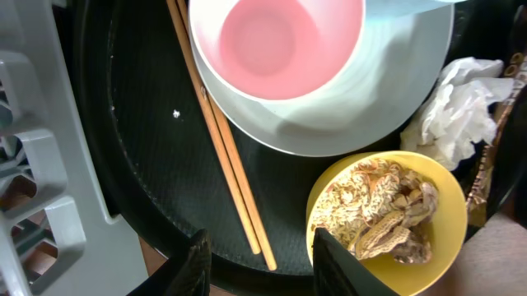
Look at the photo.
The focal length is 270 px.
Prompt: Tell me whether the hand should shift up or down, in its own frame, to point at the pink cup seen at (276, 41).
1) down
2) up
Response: 2

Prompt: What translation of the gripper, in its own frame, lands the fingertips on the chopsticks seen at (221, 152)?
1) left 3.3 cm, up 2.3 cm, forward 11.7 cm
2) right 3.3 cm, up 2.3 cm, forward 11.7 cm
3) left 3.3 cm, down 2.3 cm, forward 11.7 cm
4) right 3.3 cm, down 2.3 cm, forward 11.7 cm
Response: 3

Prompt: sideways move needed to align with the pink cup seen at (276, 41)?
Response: right 1.0 cm

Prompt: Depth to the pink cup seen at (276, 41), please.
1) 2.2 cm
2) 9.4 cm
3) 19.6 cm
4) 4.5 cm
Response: 3

